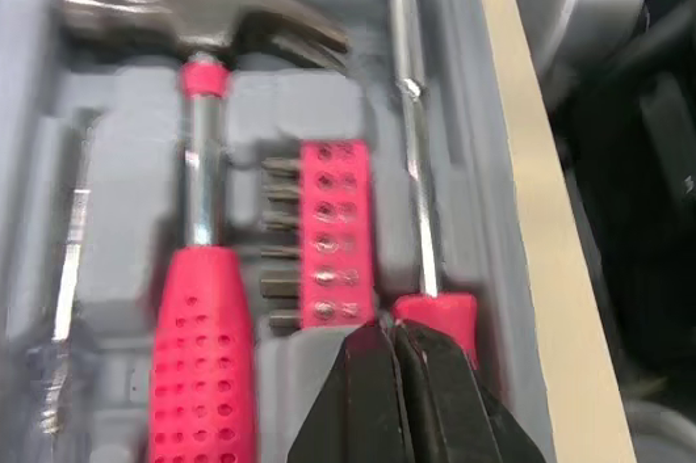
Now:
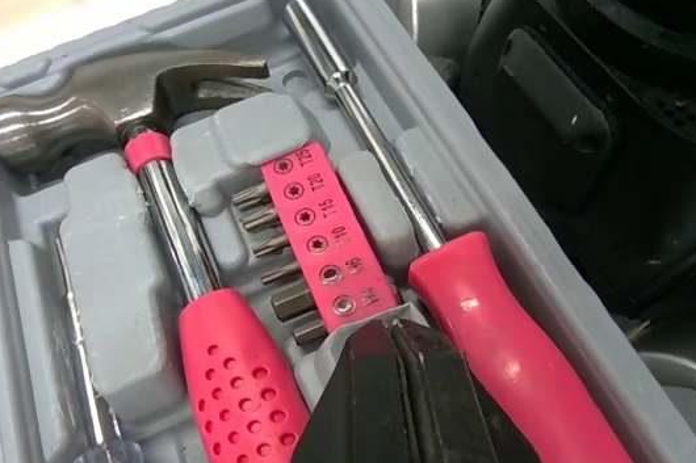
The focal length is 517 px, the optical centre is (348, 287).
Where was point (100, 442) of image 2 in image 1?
[58, 340]
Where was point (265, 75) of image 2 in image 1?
[343, 51]
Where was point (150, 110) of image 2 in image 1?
[220, 42]
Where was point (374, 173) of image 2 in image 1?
[405, 197]
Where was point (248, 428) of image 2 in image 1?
[195, 386]
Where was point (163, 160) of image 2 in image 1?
[214, 96]
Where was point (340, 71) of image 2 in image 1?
[415, 80]
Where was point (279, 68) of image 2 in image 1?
[360, 48]
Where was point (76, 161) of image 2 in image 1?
[135, 56]
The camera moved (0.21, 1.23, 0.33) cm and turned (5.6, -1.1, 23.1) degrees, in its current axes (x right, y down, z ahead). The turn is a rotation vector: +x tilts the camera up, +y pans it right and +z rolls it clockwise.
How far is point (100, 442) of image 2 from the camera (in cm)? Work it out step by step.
Match in image 1: (58, 340)
Lens distortion: small
With the camera's turn undone = (58, 340) rotated by (-5.6, 1.1, -23.1) degrees = (118, 500)
Disparity in y = 500 − 442 = 58 px
Pixels from centre = 500 − 287 = 213 px
Depth = (focal length × move down − pixels from centre × move ahead) / disparity = (517 × 1.23 − 213 × 0.33) / 58 = (635.91 − 70.29) / 58 = 565.62 / 58 = 9.8 cm
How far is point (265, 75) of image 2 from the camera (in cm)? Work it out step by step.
Match in image 1: (343, 51)
Lens distortion: small
With the camera's turn undone = (343, 51) rotated by (-5.6, 1.1, -23.1) degrees = (274, 127)
Disparity in y = 127 − 75 = 52 px
Pixels from centre = 127 − 287 = -160 px
Depth = (focal length × move down − pixels from centre × move ahead) / disparity = (517 × 1.23 − (-160) × 0.33) / 52 = (635.91 − (-52.8)) / 52 = 688.71 / 52 = 13.2 cm
